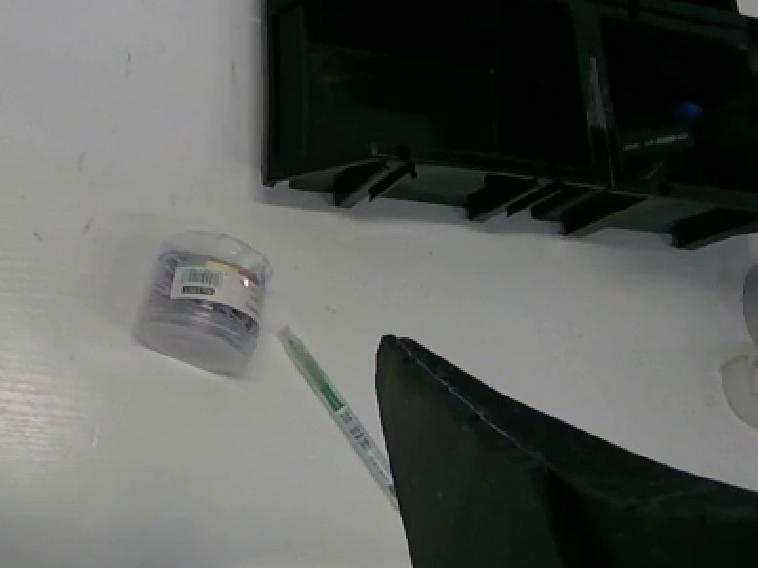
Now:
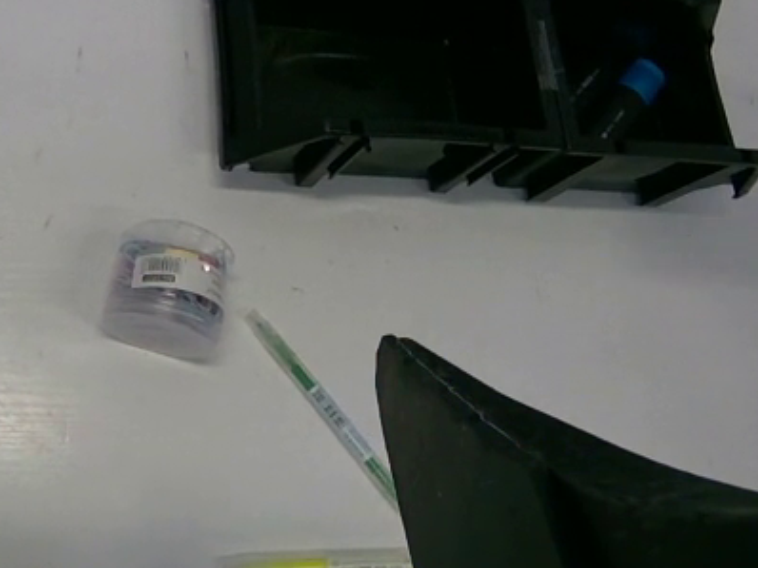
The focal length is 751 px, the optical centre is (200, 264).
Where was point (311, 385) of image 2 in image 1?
[339, 406]
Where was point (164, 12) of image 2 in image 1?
[215, 24]
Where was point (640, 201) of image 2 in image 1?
[677, 243]
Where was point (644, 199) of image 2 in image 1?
[682, 241]
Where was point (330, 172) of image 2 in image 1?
[371, 195]
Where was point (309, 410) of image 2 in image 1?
[335, 431]
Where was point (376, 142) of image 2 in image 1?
[421, 168]
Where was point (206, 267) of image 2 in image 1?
[245, 282]
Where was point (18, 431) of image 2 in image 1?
[46, 433]
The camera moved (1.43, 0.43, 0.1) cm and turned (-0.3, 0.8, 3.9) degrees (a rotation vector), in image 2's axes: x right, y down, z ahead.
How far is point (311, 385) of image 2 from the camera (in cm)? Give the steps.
Match in image 1: (339, 406)
Lens distortion: small
Without the rotation = (339, 406) rotated by (0.3, -0.8, -3.9) degrees = (337, 392)
Disparity in x = 337 - 311 = 26 px
Pixels from centre = 337 - 200 = 137 px
Depth = (focal length · move right - pixels from centre · move ahead) / disparity = (751 · 1.43 - 137 · 0.1) / 26 = (1073.93 - 13.7) / 26 = 1060.23 / 26 = 40.8 cm
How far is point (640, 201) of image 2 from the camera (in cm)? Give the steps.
Match in image 1: (677, 243)
Lens distortion: small
Without the rotation = (677, 243) rotated by (0.3, -0.8, -3.9) degrees = (660, 207)
Disparity in x = 660 - 640 = 20 px
Pixels from centre = 660 - 200 = 460 px
Depth = (focal length · move right - pixels from centre · move ahead) / disparity = (751 · 1.43 - 460 · 0.1) / 20 = (1073.93 - 46) / 20 = 1027.93 / 20 = 51.4 cm
